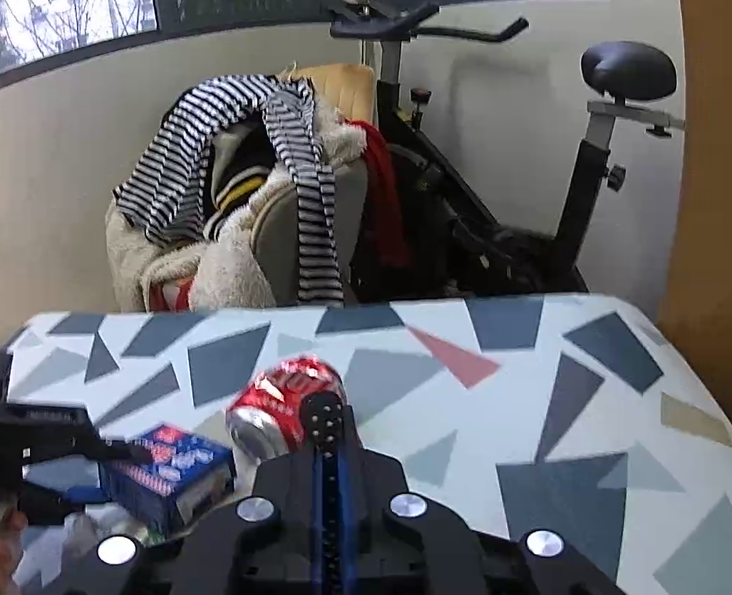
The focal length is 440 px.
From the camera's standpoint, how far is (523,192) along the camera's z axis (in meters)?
1.187

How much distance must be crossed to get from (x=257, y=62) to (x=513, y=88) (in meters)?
0.755

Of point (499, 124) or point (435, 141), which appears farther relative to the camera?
point (435, 141)

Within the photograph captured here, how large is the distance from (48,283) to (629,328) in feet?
4.186

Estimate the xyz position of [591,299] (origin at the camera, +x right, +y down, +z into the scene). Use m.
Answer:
(0.300, 0.000, 0.527)

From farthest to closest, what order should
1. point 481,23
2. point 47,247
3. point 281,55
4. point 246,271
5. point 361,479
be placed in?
point 281,55, point 481,23, point 47,247, point 246,271, point 361,479

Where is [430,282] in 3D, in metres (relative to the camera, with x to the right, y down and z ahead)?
(0.168, -0.039, 1.127)

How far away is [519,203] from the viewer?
121.5 centimetres

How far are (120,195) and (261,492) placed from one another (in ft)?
3.294

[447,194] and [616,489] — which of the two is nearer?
[616,489]

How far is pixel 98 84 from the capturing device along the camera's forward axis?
0.894 meters

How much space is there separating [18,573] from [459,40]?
1.478 metres

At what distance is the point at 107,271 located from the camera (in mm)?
1067

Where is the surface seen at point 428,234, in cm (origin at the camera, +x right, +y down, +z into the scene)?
(16.1, -16.0, 110.7)

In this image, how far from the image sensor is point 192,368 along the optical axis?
1.566 ft

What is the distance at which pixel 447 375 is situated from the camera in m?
0.428

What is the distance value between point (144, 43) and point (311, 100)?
663 millimetres

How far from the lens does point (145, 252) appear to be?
886mm

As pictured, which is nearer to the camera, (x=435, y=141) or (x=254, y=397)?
(x=254, y=397)

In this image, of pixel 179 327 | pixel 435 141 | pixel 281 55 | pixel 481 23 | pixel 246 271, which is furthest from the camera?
pixel 435 141

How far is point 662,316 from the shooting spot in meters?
0.482

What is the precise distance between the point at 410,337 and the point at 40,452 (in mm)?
385

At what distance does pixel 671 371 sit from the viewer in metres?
0.387
